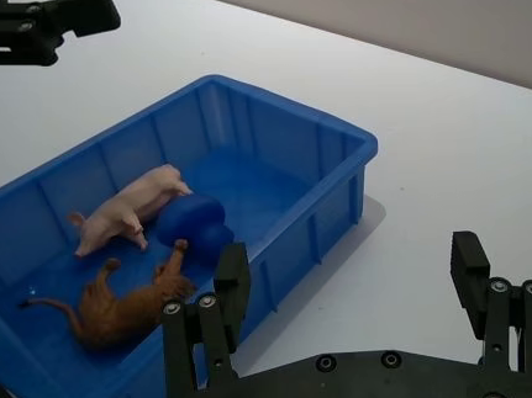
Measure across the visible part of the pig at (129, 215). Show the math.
Real size ≈ 4.3 cm
Edges: (117, 194), (146, 245)
Size in the image = √((146 - 117)² + (245 - 194)²) = 59 px
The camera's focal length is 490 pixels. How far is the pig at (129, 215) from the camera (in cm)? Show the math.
Depth = focal length · real size / size in the image = 490 · 4.3 / 59 = 35.7 cm
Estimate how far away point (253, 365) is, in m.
0.29
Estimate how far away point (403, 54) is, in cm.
60.1
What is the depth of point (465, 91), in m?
0.53
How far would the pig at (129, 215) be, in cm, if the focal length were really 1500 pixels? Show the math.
Depth = focal length · real size / size in the image = 1500 · 4.3 / 59 = 109.3 cm
